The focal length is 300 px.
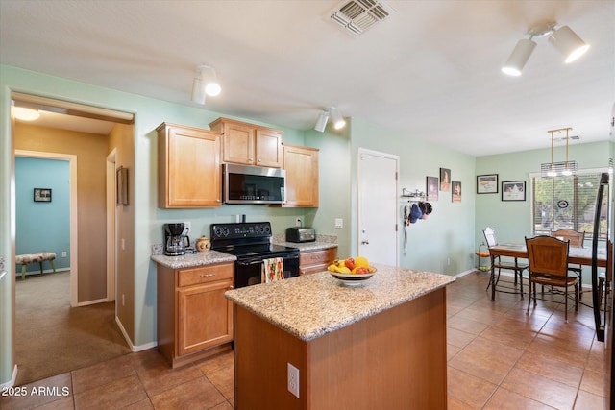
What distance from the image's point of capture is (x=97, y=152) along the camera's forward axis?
168 inches

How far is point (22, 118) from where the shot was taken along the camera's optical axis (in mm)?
3229

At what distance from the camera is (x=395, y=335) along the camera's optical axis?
1.59m

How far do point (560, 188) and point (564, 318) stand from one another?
273 cm

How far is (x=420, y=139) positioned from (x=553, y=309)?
2.93 metres

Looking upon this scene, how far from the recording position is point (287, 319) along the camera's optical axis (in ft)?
4.01

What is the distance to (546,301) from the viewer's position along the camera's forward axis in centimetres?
420

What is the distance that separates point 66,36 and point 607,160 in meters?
6.80

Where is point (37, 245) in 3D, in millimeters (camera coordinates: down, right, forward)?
(823, -5495, 6020)

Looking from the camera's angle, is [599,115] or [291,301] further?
[599,115]

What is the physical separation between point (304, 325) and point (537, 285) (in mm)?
5616

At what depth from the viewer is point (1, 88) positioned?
7.24 feet

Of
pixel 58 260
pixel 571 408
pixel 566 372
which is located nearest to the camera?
pixel 571 408

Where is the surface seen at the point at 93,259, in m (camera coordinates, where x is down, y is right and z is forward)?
(0.79, -3.07, 4.23)

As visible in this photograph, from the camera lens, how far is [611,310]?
969 mm

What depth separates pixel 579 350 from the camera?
2758mm

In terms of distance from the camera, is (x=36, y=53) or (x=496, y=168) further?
(x=496, y=168)

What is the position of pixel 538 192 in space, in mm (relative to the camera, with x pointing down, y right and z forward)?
(-231, 4268, 5453)

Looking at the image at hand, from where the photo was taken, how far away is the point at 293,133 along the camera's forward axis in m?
4.04

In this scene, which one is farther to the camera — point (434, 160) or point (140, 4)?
point (434, 160)

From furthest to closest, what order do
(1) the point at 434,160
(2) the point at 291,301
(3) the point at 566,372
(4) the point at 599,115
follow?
(1) the point at 434,160 → (4) the point at 599,115 → (3) the point at 566,372 → (2) the point at 291,301

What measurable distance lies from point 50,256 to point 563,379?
793 cm

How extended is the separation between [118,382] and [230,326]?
913 millimetres
